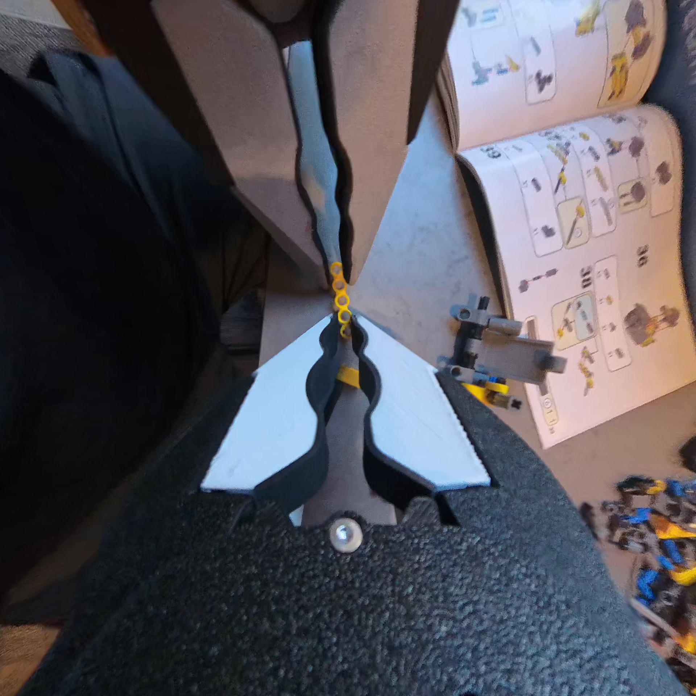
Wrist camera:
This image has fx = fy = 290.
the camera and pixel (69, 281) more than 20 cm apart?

No.

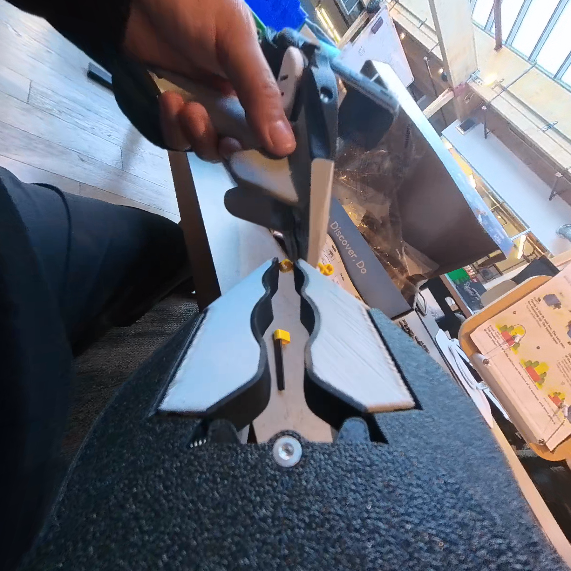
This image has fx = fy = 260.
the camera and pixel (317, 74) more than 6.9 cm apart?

Yes.

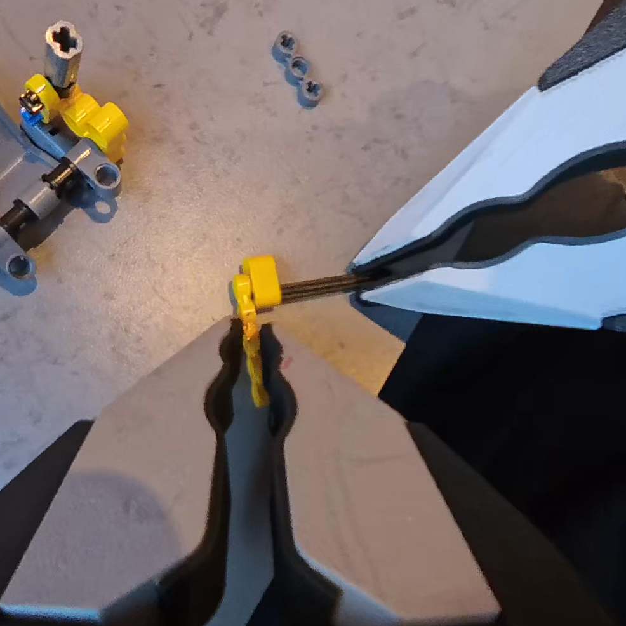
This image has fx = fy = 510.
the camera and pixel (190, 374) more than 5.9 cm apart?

Yes.

